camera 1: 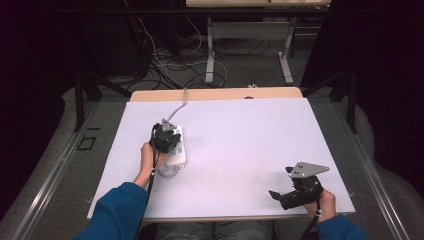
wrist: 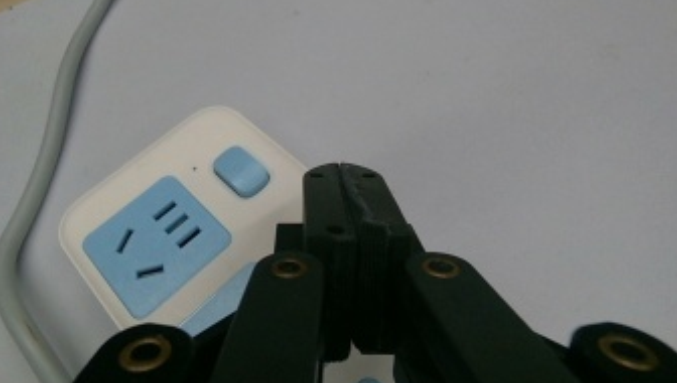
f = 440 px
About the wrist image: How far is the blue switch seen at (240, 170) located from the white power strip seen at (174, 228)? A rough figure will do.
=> Approximately 26 mm.
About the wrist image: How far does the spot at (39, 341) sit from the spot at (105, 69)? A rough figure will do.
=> About 131 mm.
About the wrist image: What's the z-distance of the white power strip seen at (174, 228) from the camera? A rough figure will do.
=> 126 mm from the camera.
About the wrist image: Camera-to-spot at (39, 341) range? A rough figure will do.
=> 125 mm.
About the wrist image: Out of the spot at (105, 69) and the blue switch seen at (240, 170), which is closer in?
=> It looks like the blue switch seen at (240, 170) is nearer.
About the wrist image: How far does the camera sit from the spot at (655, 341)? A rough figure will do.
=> Somewhere near 64 mm.
